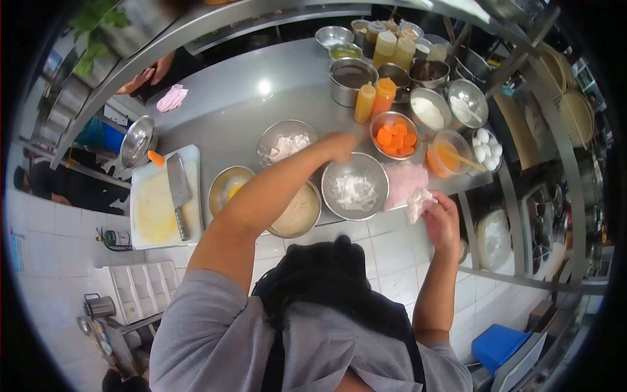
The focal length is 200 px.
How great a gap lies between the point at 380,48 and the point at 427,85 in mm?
220

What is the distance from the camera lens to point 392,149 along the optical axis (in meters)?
0.542

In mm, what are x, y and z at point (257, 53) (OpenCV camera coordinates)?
(-248, -618, 707)

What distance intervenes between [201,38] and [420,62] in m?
1.637

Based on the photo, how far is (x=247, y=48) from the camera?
63.34 inches

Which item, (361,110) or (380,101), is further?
(361,110)

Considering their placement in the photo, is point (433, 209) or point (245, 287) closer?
point (245, 287)

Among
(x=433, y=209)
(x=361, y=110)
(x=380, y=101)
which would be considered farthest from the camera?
(x=361, y=110)

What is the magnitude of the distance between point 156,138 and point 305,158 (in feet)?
2.312

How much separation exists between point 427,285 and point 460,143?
0.467 metres

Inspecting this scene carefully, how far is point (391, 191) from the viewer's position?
0.539 meters

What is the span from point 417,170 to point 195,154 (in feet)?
2.380

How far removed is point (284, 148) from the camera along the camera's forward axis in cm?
57.5

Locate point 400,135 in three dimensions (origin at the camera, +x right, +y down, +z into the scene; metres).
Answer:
(0.263, -0.176, 0.556)

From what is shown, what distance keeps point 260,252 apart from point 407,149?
117.8 cm

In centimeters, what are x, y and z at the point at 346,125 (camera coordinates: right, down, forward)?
(12.6, -26.0, 73.3)

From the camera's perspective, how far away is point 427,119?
58.5 cm

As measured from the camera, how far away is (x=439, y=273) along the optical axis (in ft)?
1.099

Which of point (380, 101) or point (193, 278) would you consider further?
point (380, 101)

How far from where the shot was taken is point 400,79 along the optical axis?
1.962ft

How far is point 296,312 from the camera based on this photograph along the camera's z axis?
0.256 metres

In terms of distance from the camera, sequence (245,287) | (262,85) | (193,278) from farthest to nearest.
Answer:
(262,85), (245,287), (193,278)

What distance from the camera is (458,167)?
556mm
